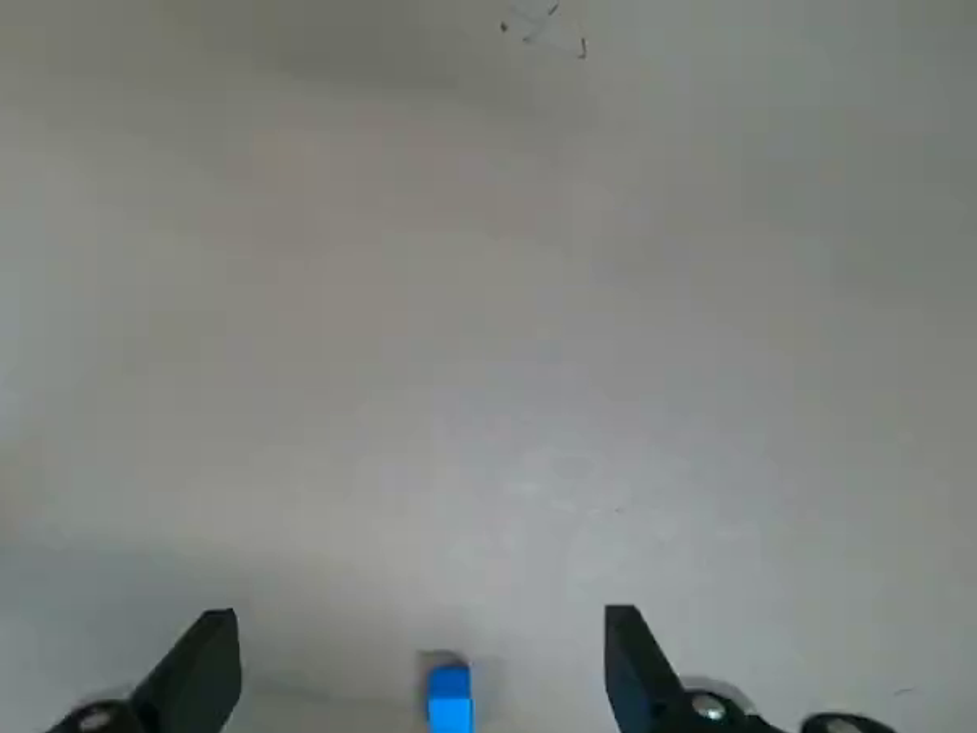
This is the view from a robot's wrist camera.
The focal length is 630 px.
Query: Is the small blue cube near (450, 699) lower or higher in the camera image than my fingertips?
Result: lower
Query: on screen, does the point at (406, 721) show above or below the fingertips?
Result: below
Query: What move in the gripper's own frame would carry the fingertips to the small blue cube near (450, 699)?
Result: right: 0.1 inches, down: 4.0 inches, forward: 4.7 inches
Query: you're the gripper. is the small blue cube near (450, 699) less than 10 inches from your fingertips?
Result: yes
